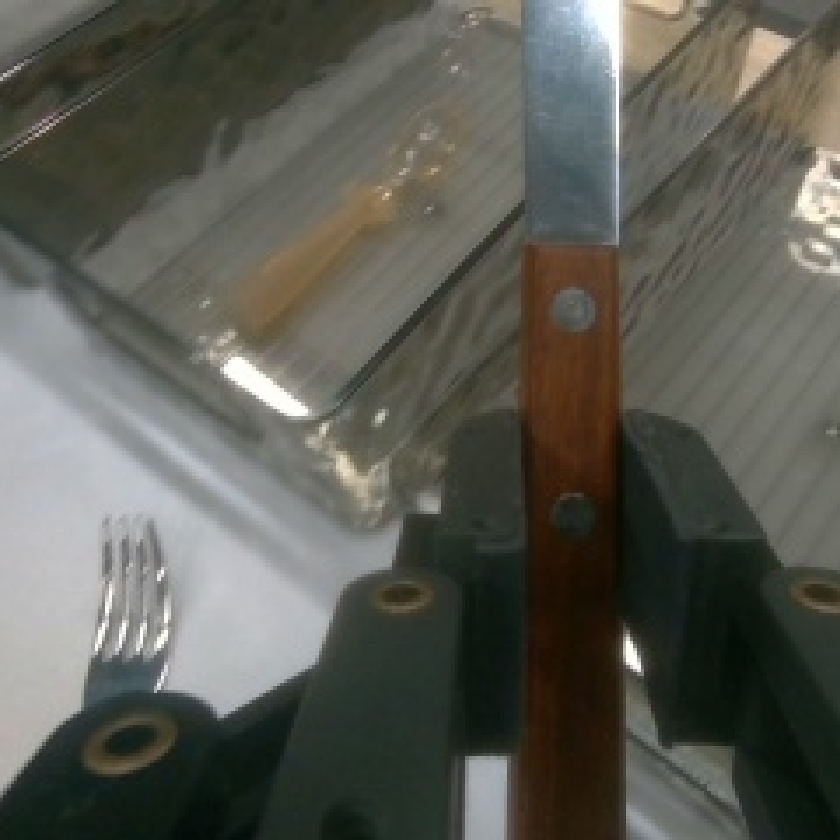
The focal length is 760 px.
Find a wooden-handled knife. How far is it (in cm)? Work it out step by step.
Pixel: (568, 351)
Opposite edges: (523, 420), (617, 420)
Size in the image = 617 - 523 = 94 px
Actual size ~ 1.1 cm
Distance from the camera = focal length * actual size / size in the image = 760 * 1.1 / 94 = 8.9 cm
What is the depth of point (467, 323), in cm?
22.1
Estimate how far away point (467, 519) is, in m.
0.072
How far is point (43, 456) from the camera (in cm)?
26.8
